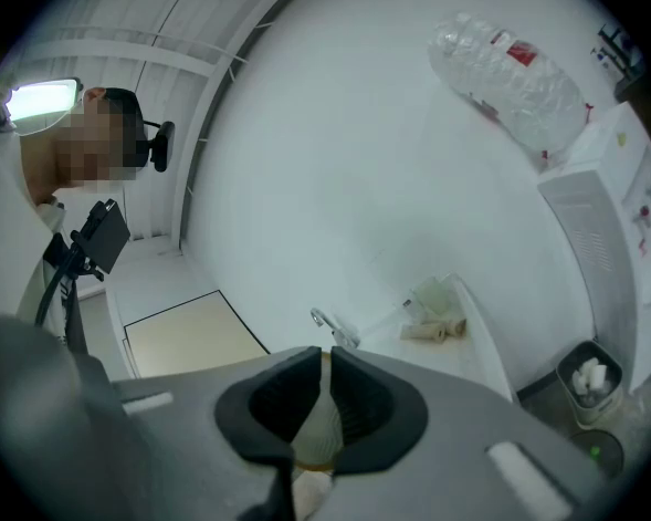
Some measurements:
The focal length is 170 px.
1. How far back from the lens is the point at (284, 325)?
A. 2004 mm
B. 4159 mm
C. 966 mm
C
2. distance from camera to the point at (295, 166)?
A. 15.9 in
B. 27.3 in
B
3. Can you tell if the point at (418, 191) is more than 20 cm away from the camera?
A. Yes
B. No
A
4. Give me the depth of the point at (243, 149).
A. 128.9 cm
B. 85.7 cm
B
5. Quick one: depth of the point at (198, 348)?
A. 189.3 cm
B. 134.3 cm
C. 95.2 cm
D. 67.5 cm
C
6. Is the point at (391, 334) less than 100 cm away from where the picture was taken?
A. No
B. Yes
B
